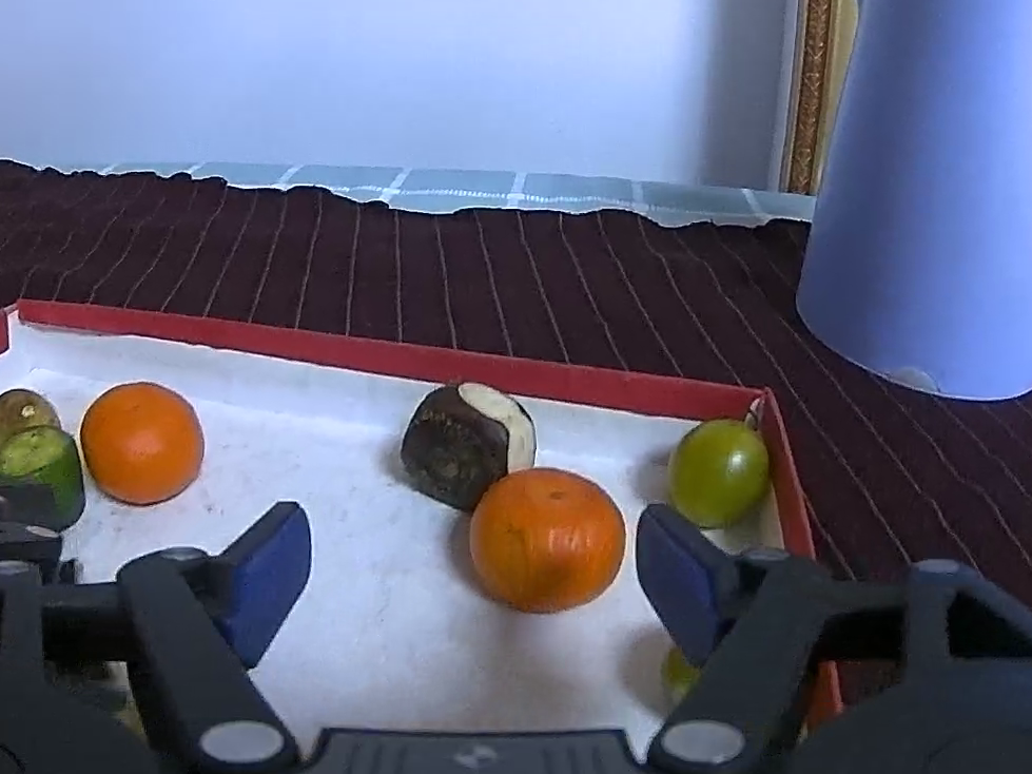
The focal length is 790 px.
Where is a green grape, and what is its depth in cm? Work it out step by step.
Location: (716, 471)
Opposite edges: (668, 475), (770, 460)
Apparent span = √((770 − 668)² + (475 − 460)²) = 103 px
True span ≈ 3.3 cm
Depth = focal length × true span ÷ apparent span = 790 × 3.3 ÷ 103 = 25.3 cm
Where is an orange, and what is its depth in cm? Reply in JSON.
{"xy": [141, 441], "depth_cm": 23.7}
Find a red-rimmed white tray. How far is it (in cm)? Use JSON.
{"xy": [326, 348], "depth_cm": 28.6}
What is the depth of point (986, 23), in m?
0.267
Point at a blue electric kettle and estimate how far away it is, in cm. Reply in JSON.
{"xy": [992, 140], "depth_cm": 28.4}
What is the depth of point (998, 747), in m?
0.047
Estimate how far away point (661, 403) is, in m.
0.268
